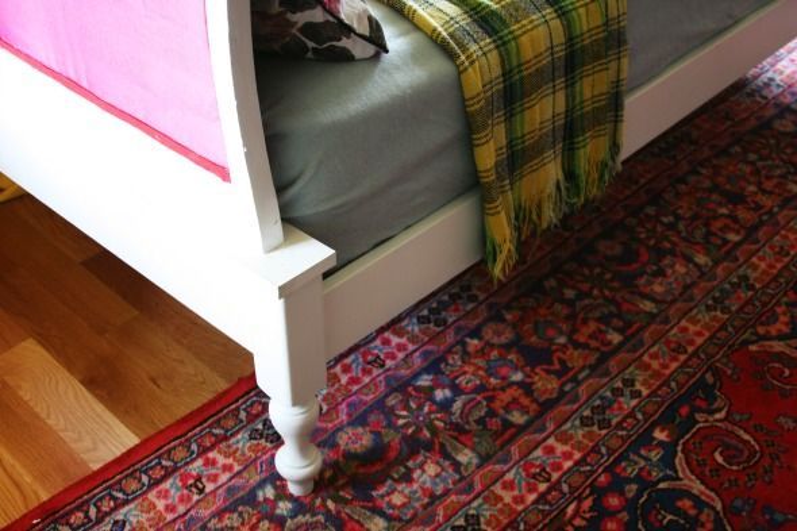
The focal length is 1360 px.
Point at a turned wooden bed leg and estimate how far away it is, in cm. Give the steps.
Location: (295, 383)
Opposite edges: (295, 493), (297, 288)
Size in pixels = sqrt((297 - 295)**2 + (493 - 288)**2) = 205 px
Real size ~ 31.0 cm
Depth = focal length * real size / size in pixels = 1360 * 31.0 / 205 = 205.7 cm
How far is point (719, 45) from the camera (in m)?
2.767
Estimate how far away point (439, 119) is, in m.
2.107
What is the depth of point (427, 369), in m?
2.448
